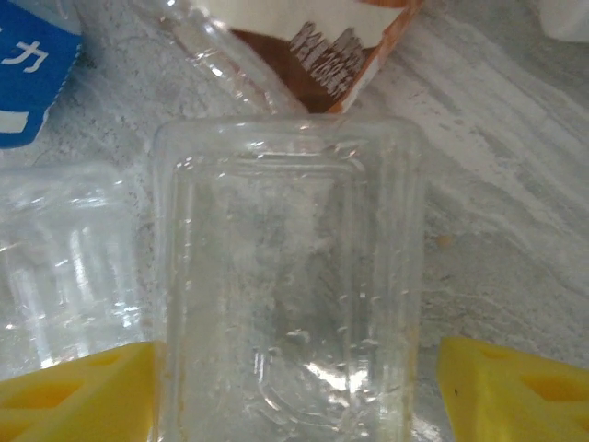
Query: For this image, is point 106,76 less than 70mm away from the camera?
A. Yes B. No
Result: B
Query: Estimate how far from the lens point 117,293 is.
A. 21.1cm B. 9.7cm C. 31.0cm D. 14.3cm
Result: D
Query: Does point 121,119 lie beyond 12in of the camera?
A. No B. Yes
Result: A
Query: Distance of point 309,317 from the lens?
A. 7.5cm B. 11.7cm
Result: B
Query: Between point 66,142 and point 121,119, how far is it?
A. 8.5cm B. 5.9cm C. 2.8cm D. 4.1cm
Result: C
